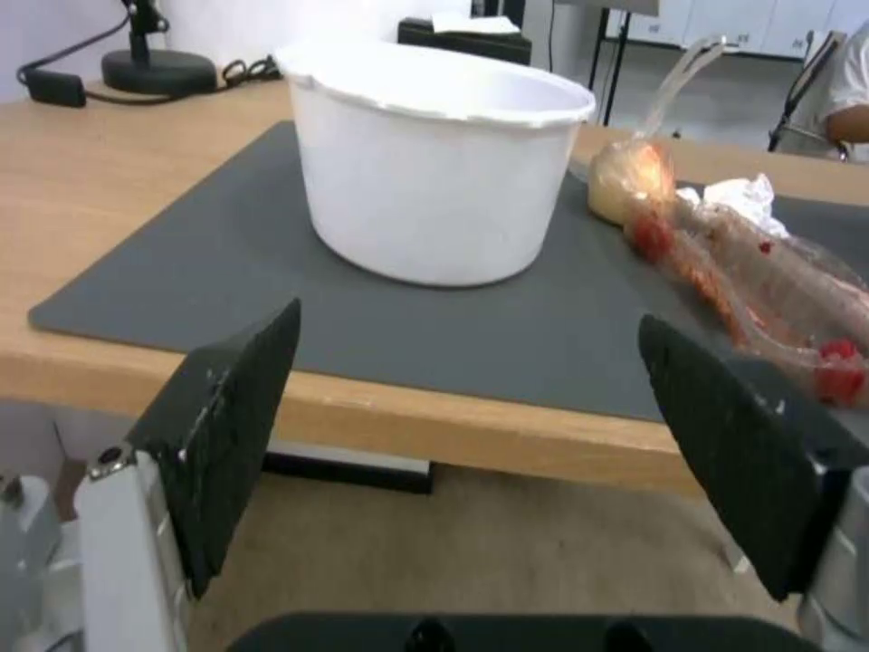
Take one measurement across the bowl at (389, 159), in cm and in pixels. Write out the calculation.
True size ~ 18.2 cm
Edge pixels: (297, 143), (560, 190)
Size in pixels = sqrt((560 - 297)**2 + (190 - 143)**2) = 267 px
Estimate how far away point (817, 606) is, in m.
0.076
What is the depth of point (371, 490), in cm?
119.0
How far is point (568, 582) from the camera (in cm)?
105.5
